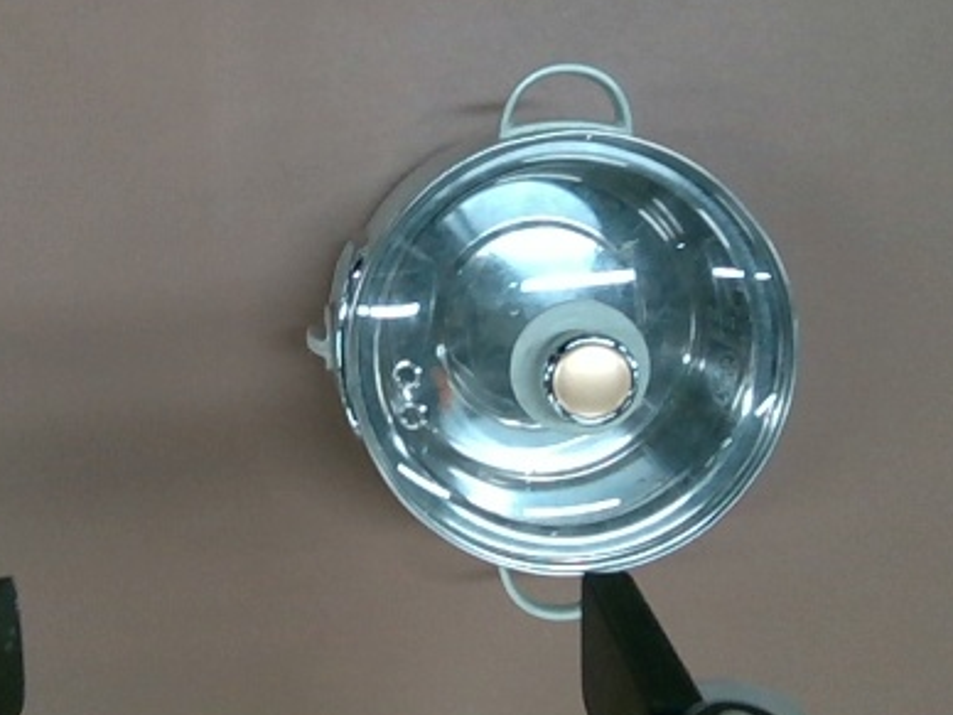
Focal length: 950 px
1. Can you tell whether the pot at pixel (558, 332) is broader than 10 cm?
Yep.
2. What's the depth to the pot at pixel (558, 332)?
Estimated at 0.477 m.
